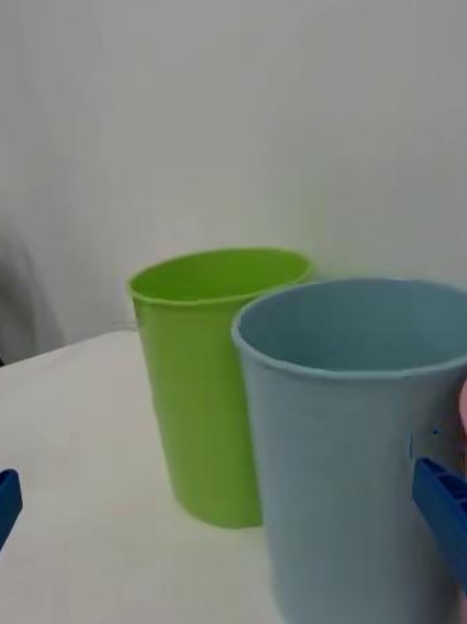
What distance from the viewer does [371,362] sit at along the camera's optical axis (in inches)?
16.26

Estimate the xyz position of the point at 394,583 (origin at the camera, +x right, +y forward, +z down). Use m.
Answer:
(0.096, 0.309, 0.162)

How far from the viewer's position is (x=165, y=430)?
0.479m

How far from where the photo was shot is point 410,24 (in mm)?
366

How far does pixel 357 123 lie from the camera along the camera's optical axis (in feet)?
1.393

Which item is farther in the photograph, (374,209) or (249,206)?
(249,206)

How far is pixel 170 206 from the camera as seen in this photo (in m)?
0.719

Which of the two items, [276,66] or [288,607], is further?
[276,66]

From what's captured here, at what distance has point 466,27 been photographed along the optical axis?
336 mm

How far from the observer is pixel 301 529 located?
0.322 m

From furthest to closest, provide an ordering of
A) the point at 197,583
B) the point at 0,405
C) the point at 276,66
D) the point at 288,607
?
the point at 0,405
the point at 276,66
the point at 197,583
the point at 288,607

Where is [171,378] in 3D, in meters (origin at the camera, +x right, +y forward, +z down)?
(-0.051, 0.434, 0.055)

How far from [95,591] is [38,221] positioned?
42.31 inches

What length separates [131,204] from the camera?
82.3 centimetres

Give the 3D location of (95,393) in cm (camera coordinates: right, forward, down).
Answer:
(-20.1, 75.9, 11.9)

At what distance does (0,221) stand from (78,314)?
661mm

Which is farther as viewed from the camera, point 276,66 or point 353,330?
point 276,66

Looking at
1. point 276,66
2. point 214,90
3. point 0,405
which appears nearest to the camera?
point 276,66

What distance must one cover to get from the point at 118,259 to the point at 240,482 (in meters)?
0.576

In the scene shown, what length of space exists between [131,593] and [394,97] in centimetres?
43.4

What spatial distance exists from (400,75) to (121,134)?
50.1 centimetres

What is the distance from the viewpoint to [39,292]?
1.542m

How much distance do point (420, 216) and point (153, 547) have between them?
1.175ft
